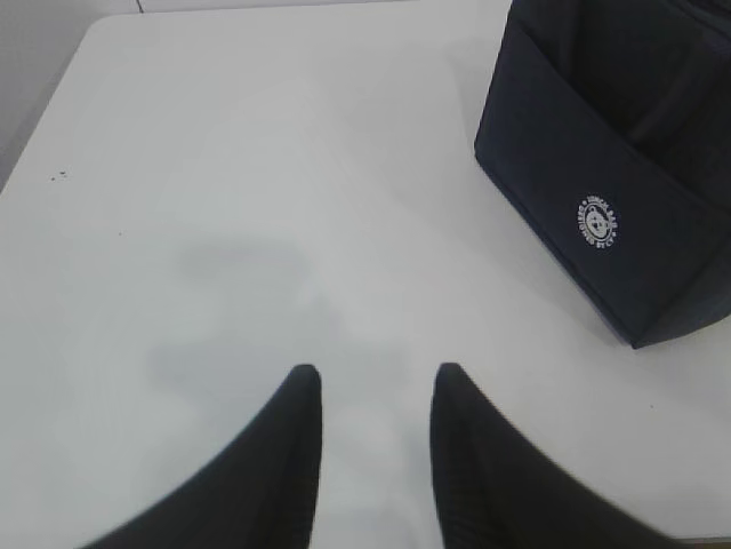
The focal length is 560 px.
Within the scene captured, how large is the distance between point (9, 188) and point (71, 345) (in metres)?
0.175

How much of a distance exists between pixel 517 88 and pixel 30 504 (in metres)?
0.376

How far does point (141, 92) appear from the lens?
0.528 m

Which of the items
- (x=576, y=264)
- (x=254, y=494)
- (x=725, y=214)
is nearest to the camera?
(x=254, y=494)

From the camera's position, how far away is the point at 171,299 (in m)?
0.385

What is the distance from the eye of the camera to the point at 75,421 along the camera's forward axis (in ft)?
1.102

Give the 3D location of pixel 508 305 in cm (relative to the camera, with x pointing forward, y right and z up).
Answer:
(37.0, 9.4, -3.3)

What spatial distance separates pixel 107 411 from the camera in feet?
1.111

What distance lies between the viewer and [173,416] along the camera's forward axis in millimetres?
335

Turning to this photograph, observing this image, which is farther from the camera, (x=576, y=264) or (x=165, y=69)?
(x=165, y=69)

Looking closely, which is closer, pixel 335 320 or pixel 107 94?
pixel 335 320

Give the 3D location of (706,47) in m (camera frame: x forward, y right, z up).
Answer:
(0.239, 0.144, 0.088)

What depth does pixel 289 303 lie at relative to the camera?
1.241ft

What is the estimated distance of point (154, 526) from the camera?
2.54 inches

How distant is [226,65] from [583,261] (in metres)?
0.382

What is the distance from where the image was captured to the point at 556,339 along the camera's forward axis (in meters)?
0.354

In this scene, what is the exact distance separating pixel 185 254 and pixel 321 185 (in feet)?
0.380
